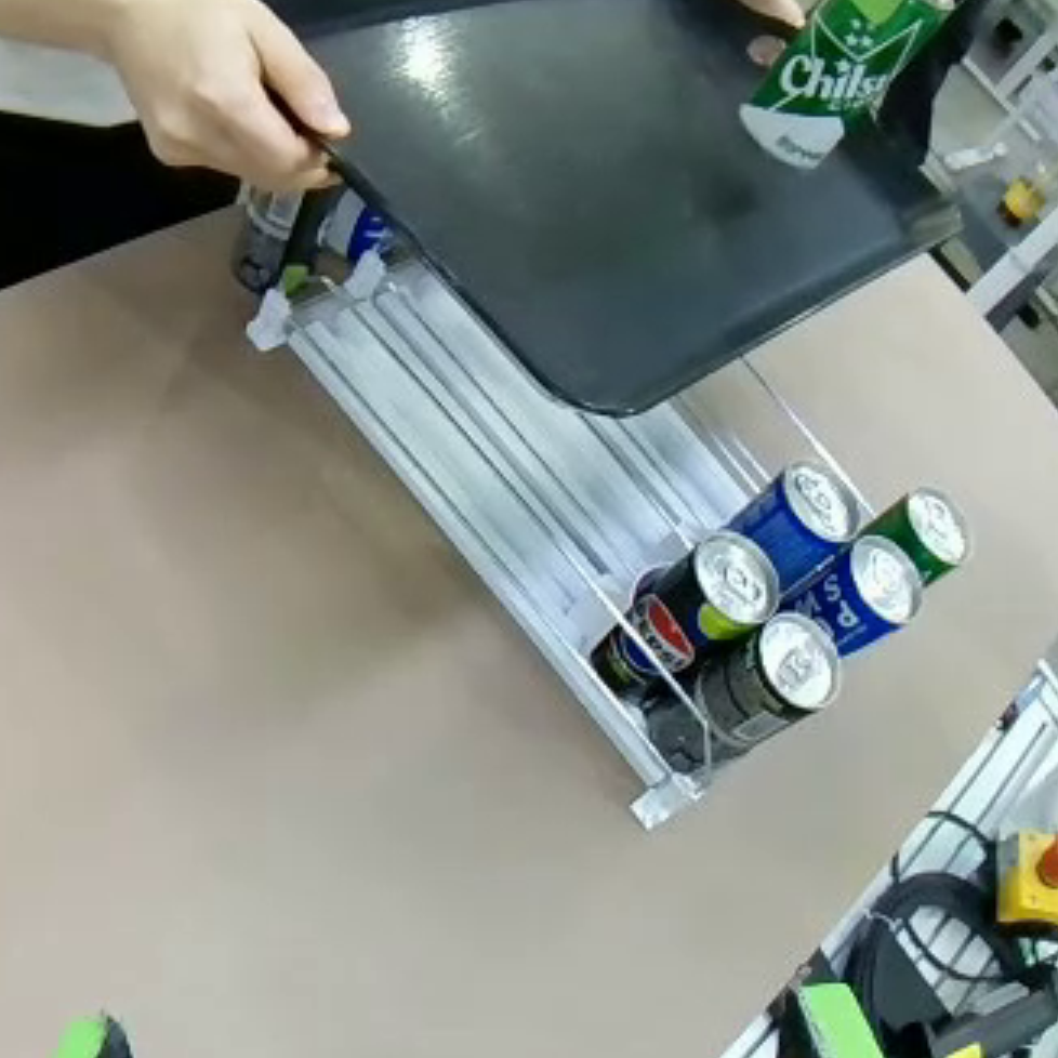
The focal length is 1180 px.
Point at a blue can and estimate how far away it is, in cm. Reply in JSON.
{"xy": [799, 520], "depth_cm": 58.1}
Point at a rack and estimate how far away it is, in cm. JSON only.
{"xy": [559, 504], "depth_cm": 70.5}
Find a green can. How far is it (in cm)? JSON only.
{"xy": [884, 11], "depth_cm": 45.7}
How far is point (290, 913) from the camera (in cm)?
56.6
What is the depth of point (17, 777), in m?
0.55
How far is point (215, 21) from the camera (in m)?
0.44
